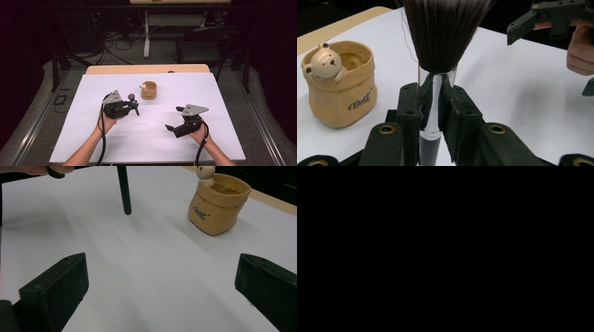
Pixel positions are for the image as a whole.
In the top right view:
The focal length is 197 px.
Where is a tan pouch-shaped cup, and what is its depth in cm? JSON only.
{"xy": [341, 84], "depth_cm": 20.1}
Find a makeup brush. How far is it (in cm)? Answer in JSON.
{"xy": [436, 33], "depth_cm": 6.8}
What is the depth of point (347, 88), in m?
0.208
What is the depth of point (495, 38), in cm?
46.1
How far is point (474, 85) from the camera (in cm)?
32.4
